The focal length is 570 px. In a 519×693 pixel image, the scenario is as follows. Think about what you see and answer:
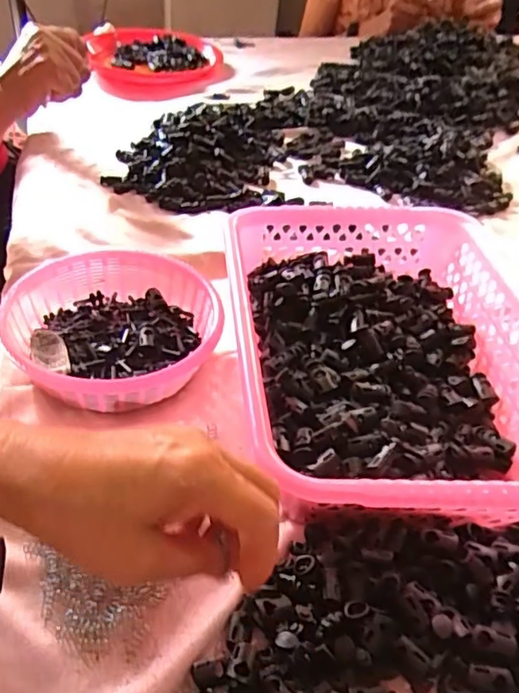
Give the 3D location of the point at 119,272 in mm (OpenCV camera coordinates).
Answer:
(-129, -63, 498)

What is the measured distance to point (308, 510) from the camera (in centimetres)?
33.7

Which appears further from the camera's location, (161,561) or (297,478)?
(297,478)

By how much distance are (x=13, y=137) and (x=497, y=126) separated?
0.727 m

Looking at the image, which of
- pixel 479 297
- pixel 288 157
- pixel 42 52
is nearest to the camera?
pixel 479 297

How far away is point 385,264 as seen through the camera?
22.13 inches

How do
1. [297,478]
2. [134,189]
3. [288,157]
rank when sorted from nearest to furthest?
1. [297,478]
2. [134,189]
3. [288,157]

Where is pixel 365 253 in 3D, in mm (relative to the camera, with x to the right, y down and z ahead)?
(88, -80, 545)

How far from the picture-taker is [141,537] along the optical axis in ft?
0.755

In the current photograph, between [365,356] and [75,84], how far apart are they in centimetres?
43.7

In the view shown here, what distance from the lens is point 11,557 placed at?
0.313m

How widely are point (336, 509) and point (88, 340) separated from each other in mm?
240

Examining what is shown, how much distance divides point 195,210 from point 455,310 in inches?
11.93

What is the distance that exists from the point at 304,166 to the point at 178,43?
463 mm

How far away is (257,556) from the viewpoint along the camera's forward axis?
26.5cm

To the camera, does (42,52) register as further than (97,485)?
Yes

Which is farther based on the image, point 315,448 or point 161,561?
point 315,448

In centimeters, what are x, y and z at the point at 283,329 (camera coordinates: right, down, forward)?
(1.3, -1.0, 46.0)

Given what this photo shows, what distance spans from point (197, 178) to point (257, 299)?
0.263 metres

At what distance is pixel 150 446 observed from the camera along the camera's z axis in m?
0.247

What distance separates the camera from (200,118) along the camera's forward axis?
2.483ft

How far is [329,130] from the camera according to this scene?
0.854m

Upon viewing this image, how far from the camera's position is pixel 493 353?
0.466m
